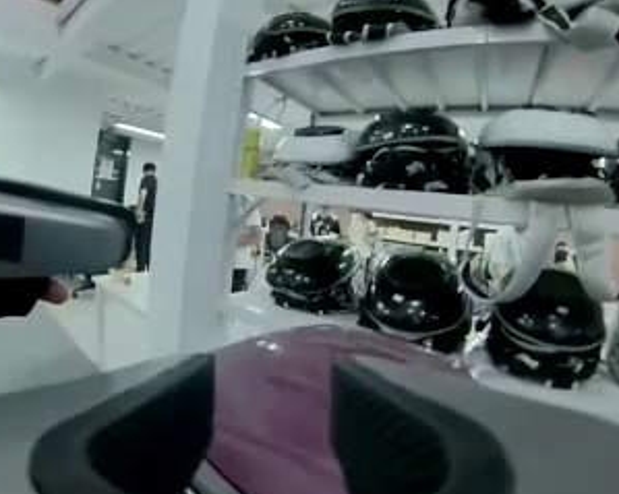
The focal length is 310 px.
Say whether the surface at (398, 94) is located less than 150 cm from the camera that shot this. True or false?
True
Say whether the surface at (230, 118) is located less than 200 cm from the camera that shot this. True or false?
True
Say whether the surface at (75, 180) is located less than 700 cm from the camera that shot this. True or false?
True
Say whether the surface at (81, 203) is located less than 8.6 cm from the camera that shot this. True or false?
False
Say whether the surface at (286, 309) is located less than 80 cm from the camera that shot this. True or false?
False
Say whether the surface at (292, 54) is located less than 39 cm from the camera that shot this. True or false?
False
